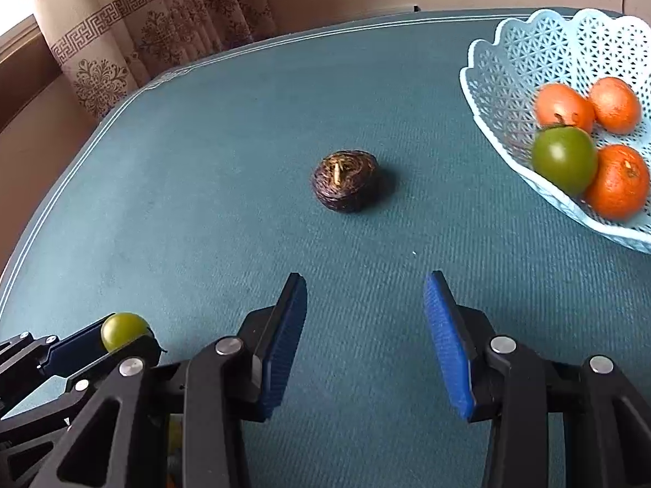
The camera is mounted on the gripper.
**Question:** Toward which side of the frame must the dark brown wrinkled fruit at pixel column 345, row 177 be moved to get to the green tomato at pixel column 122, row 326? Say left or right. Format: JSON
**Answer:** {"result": "left"}

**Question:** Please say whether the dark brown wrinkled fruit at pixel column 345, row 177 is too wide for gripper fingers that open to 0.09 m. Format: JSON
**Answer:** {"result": false}

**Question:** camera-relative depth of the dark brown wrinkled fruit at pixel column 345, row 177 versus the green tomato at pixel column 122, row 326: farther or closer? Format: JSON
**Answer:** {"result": "farther"}

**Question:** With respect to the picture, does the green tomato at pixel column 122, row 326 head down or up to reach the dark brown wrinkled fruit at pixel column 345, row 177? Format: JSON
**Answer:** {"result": "up"}

